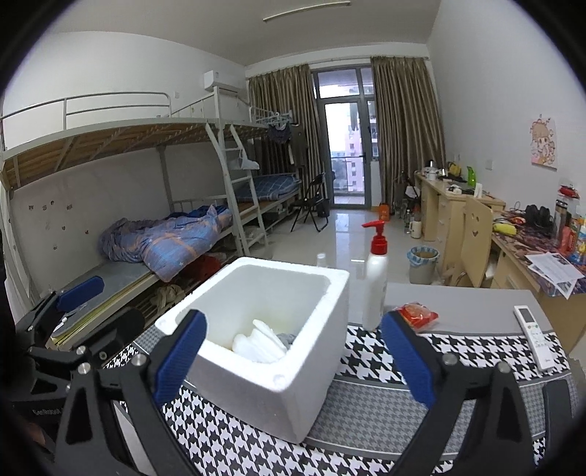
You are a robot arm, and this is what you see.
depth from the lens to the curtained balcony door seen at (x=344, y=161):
367 centimeters.
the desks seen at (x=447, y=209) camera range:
148 centimeters.
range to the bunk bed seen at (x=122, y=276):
126 centimeters.
